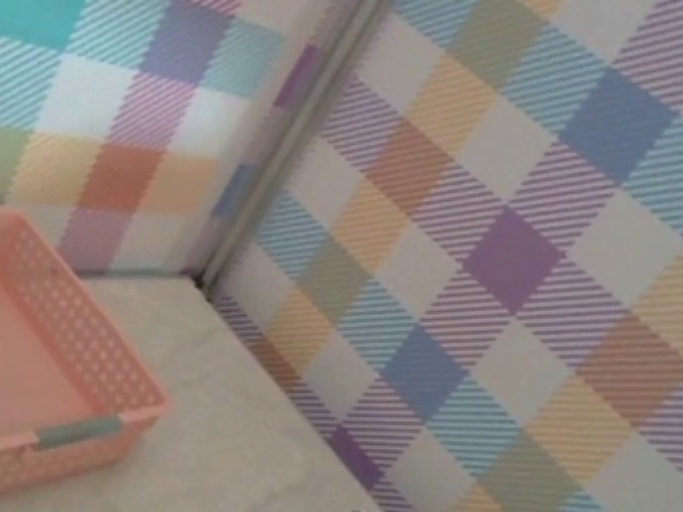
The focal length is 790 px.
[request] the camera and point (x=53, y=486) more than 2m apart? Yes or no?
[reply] No.
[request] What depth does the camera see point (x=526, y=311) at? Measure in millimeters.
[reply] 871mm.
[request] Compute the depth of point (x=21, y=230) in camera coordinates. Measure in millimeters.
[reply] 813mm.
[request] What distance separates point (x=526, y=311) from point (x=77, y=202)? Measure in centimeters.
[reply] 51.7cm.
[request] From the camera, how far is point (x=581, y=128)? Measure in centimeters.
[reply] 84.1cm.
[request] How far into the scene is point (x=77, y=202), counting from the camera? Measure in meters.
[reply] 0.898m.
